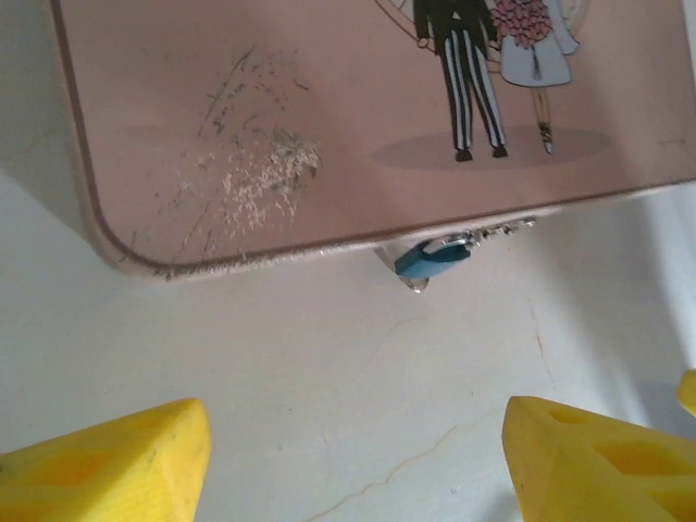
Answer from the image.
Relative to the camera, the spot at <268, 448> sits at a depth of 18 centimeters.
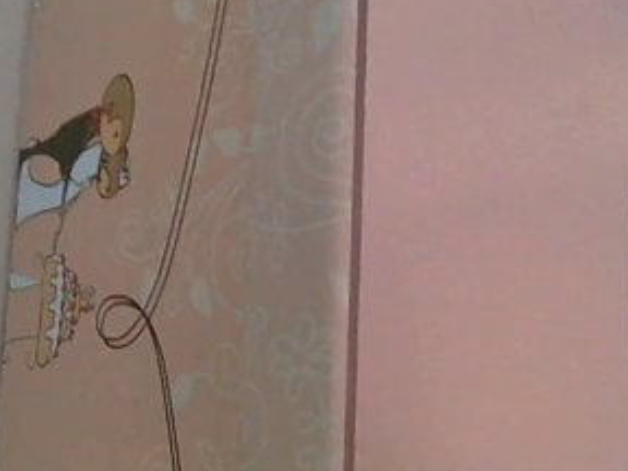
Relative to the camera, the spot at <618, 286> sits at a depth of 13 centimeters.
